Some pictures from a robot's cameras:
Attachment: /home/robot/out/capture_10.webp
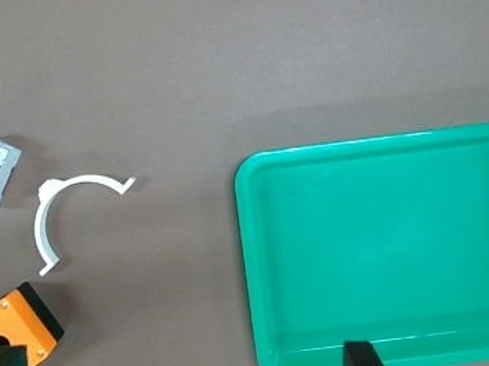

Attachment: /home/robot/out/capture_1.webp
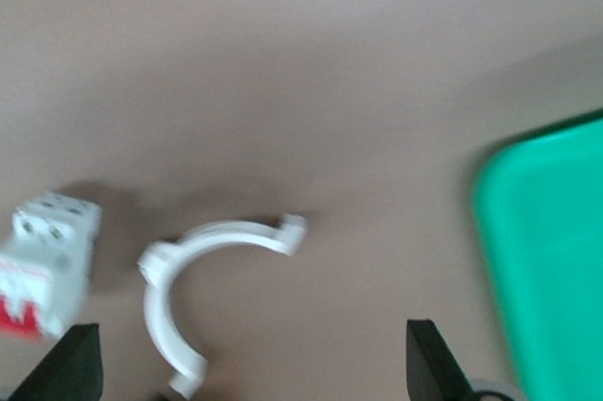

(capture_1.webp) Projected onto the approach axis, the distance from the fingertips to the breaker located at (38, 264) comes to 14.4 centimetres.
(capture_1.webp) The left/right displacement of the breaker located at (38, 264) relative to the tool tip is 13.7 centimetres left.
